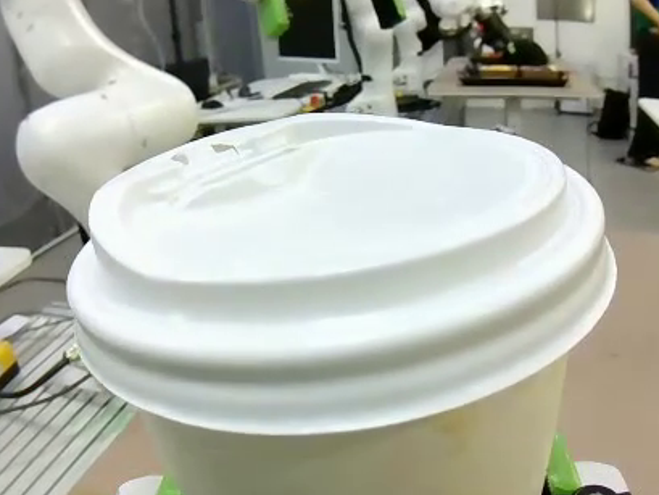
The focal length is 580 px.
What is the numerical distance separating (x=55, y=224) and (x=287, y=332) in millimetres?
4071

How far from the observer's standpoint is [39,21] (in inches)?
25.67

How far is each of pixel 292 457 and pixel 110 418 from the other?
0.744 meters

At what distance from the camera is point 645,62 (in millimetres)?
3621

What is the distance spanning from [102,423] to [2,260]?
456mm

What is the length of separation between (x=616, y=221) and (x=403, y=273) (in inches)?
128.20

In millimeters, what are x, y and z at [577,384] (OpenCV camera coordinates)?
(222, 121, 483)

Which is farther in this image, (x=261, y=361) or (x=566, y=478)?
(x=566, y=478)

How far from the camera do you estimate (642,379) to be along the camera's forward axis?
47.4 centimetres

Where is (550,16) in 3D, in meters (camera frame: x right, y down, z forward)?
(2.091, -2.210, 5.037)

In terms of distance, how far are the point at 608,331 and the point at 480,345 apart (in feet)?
1.850

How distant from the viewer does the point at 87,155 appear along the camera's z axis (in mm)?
656

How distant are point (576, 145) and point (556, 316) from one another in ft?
15.366

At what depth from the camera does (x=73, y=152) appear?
25.34 inches

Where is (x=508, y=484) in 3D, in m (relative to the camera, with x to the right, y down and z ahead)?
(0.027, 0.035, 0.080)

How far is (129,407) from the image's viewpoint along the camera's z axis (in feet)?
2.457

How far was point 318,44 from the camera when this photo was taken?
288.5cm

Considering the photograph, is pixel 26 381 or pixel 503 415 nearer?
pixel 503 415

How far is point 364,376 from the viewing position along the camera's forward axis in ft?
0.200

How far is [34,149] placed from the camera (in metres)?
0.627

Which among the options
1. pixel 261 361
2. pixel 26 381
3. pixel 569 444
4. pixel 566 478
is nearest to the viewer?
pixel 261 361

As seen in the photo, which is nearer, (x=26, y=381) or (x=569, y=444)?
(x=569, y=444)

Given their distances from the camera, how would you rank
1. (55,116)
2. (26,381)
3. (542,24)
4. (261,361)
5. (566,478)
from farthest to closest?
1. (542,24)
2. (26,381)
3. (55,116)
4. (566,478)
5. (261,361)
